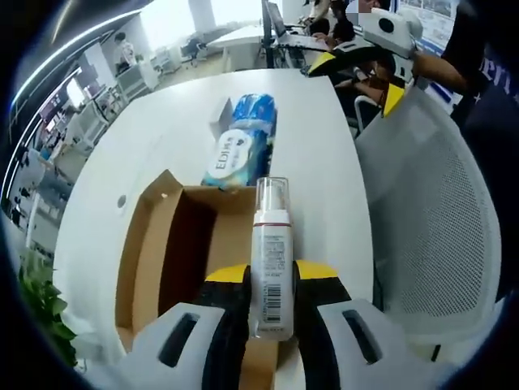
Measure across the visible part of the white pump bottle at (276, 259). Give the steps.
Physical span ≈ 2.8 cm
Edge pixels: (250, 259), (293, 259)
Span in the image = 293 − 250 = 43 px
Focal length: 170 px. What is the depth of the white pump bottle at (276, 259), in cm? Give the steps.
Distance from the camera = focal length × physical span / span in the image = 170 × 2.8 / 43 = 11.1 cm
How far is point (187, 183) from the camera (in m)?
0.355
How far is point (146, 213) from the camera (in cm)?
30.1
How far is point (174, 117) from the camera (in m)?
0.516
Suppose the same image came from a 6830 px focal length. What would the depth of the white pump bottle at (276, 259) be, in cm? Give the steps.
Distance from the camera = focal length × physical span / span in the image = 6830 × 2.8 / 43 = 444.7 cm
